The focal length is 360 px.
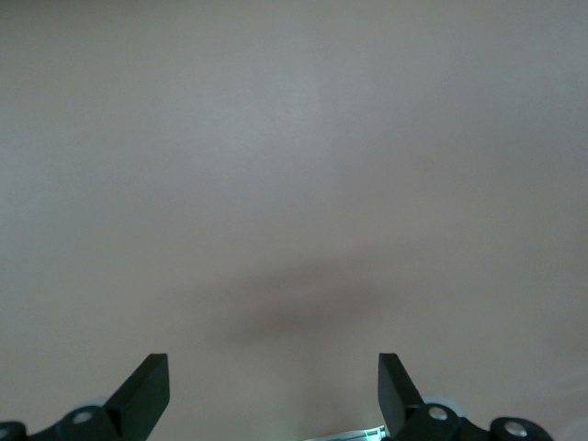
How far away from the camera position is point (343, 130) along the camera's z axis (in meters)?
0.60

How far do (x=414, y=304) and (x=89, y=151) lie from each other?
622 mm

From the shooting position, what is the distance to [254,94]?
58.7 centimetres

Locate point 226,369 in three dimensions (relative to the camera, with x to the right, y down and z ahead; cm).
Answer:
(-12.8, 26.5, 64.7)

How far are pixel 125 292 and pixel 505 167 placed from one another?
698mm

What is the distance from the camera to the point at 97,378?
0.64 meters

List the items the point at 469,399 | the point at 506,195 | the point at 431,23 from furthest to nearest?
the point at 469,399
the point at 506,195
the point at 431,23

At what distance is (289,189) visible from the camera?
1.994 ft

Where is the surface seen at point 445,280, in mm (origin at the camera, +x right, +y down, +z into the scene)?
(265, 100, 633)

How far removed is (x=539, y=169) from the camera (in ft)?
2.00

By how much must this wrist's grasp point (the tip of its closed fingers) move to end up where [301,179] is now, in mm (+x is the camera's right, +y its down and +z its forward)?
(19, -139, 442)

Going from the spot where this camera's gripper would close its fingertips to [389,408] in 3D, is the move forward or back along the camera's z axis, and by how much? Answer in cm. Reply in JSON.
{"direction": "back", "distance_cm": 3.2}

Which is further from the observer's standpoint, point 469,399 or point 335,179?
point 469,399

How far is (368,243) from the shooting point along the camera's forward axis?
623mm

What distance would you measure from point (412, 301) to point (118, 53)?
0.65 metres

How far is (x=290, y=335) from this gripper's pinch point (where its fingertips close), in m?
0.50

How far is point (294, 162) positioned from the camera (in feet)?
1.98

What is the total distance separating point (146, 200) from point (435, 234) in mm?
504

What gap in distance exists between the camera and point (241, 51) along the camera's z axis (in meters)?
0.58

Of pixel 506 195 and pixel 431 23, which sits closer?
pixel 431 23

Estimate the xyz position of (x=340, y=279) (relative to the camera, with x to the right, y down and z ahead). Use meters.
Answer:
(0.077, 0.097, 0.630)

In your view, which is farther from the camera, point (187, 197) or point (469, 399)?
point (469, 399)

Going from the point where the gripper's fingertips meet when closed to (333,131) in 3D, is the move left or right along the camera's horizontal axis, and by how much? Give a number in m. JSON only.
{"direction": "right", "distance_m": 0.071}

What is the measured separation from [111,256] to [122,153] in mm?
179

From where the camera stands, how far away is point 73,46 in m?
0.57

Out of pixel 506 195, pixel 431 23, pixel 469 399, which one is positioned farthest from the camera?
pixel 469 399

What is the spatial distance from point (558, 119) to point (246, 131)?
53.0 centimetres
